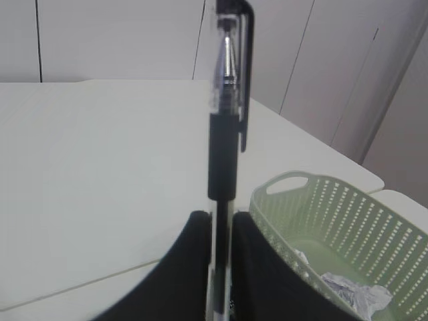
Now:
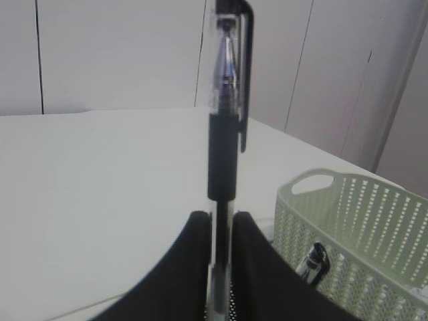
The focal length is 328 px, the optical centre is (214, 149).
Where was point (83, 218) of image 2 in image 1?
[76, 199]
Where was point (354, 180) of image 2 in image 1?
[327, 181]
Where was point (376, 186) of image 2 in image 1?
[346, 189]
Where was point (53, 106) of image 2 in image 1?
[51, 75]
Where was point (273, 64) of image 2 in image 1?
[274, 40]
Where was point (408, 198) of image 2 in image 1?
[372, 204]
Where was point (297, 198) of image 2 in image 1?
[271, 198]
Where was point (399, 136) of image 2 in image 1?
[395, 117]
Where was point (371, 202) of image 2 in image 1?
[340, 202]
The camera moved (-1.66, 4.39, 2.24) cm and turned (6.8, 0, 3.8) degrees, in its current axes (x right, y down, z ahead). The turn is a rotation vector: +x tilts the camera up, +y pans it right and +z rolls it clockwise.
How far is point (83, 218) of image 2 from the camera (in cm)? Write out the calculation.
In image 1: (76, 199)
Lens distortion: small
Corrected for the turn = (76, 199) rotated by (-6.8, 0, -3.8) degrees = (77, 249)
Shift in y = 249 - 218 = 31 px
Pixels from centre = 249 - 149 = 100 px
Depth = (focal length * move down - pixels from centre * move ahead) / shift = (328 * 4.39 - 100 * 2.24) / 31 = (1439.92 - 224) / 31 = 1215.92 / 31 = 39.2 cm
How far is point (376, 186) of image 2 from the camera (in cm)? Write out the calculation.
In image 1: (346, 189)
Lens distortion: small
Corrected for the turn = (346, 189) rotated by (-6.8, 0, -3.8) degrees = (352, 220)
Shift in y = 220 - 186 = 34 px
Pixels from centre = 220 - 149 = 71 px
Depth = (focal length * move down - pixels from centre * move ahead) / shift = (328 * 4.39 - 71 * 2.24) / 34 = (1439.92 - 159.04) / 34 = 1280.88 / 34 = 37.7 cm
